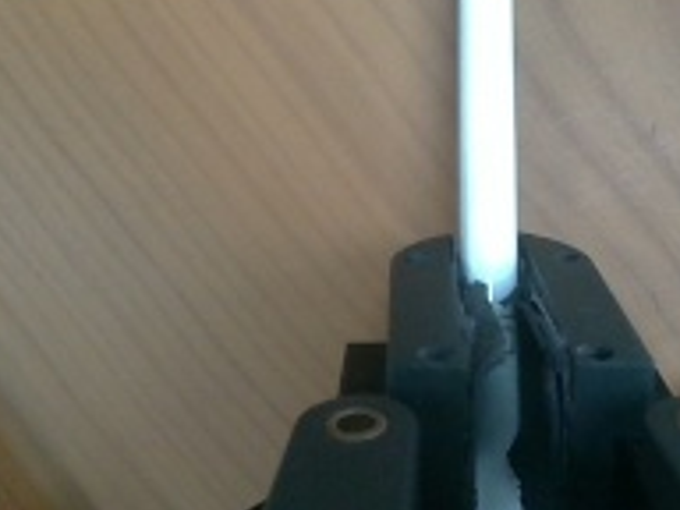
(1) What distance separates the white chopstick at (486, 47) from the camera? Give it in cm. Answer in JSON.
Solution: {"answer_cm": 10.8}
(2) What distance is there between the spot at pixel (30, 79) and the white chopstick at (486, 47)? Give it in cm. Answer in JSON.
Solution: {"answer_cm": 6.9}
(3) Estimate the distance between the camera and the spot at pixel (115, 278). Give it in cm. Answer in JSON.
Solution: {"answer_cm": 11.9}
